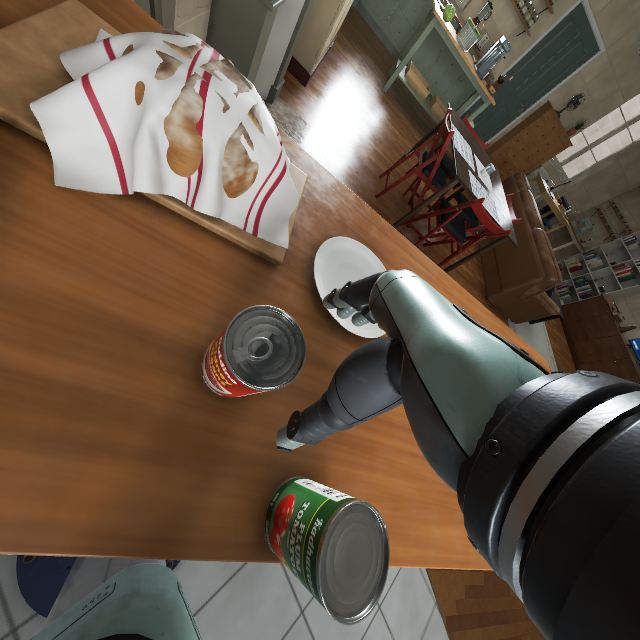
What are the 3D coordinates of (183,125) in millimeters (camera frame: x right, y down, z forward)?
(-141, -200, 248)

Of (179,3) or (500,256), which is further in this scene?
(500,256)

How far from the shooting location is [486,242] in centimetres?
363.5

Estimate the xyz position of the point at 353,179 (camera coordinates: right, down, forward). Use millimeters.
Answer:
(324, -1361, 2334)

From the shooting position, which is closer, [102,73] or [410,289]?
[410,289]

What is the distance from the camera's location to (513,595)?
1.79m

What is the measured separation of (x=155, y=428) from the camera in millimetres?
234

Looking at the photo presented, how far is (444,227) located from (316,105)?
1.74 m

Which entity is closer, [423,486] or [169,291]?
[169,291]

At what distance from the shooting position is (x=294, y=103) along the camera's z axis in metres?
2.17

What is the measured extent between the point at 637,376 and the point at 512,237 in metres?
4.64

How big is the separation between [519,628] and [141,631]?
286.7 centimetres

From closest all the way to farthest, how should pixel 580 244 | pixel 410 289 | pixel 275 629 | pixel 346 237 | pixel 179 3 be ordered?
pixel 410 289 → pixel 346 237 → pixel 179 3 → pixel 275 629 → pixel 580 244

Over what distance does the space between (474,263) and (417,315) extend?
411.9cm

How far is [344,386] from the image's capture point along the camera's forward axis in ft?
0.35

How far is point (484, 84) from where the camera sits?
10.993ft

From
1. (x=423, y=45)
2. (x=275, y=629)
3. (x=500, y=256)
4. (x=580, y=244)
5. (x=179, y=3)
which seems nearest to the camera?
(x=179, y=3)

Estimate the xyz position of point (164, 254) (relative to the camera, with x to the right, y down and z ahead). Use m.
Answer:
(-0.186, -0.078, 0.288)

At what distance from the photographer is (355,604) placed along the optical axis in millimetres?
187

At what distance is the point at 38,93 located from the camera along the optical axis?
0.826 feet

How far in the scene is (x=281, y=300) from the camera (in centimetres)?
36.0

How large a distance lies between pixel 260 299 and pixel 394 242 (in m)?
0.41

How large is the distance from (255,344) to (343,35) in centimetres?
508.8
